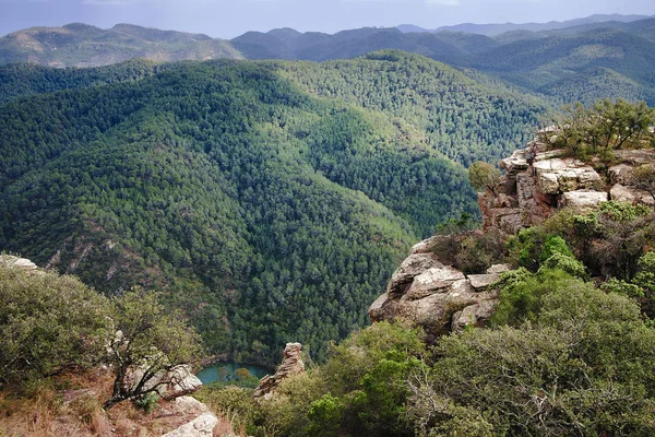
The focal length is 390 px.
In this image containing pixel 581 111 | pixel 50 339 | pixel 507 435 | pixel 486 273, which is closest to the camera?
pixel 507 435

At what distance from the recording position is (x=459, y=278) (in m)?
32.8

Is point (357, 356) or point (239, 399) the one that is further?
point (239, 399)

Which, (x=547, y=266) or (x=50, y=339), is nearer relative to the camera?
(x=50, y=339)

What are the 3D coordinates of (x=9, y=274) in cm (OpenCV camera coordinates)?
(-1506, 266, 1847)

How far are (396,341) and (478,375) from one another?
8795 mm

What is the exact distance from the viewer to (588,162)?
35438mm

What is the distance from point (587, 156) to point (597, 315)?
24607mm

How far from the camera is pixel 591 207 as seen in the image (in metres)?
28.8

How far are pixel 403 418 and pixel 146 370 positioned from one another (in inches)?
466

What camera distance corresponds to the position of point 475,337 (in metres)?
17.5

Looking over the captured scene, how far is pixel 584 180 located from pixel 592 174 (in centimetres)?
125

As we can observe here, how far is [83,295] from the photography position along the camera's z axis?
19625mm

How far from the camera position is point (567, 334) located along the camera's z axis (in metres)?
15.6

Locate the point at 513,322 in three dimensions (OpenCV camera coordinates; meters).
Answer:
(10.16, 5.69, 21.31)

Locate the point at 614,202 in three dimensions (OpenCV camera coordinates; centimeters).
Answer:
(2001, -111, 2725)

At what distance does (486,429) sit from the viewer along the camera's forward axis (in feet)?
43.0

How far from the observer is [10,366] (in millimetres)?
15969

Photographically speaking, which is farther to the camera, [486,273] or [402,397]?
[486,273]

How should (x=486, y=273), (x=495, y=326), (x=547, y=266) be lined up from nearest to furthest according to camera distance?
(x=495, y=326) → (x=547, y=266) → (x=486, y=273)

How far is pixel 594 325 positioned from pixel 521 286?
6907 mm

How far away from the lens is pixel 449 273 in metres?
33.9

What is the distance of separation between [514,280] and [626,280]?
6.18 meters
